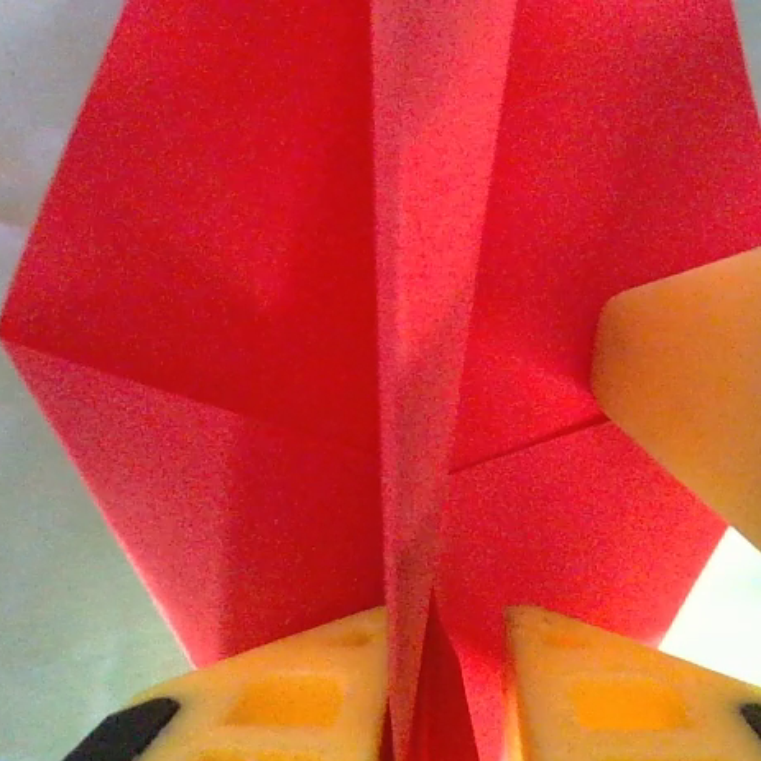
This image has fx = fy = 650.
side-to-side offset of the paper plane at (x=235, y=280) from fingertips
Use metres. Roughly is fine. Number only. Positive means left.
0.03

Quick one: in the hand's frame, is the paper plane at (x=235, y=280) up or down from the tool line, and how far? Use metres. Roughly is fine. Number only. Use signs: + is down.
-0.05

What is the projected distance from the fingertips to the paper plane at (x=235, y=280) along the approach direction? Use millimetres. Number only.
7

